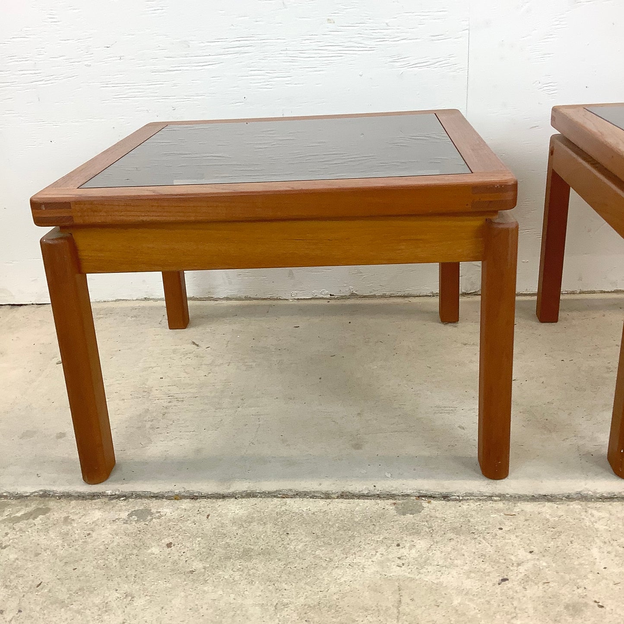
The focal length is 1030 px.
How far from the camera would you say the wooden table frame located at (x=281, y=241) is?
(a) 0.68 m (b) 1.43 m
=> b
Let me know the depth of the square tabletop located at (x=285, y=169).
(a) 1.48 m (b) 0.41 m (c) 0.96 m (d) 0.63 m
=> a
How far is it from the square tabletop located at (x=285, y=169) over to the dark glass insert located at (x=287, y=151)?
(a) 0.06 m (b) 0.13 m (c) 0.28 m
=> b
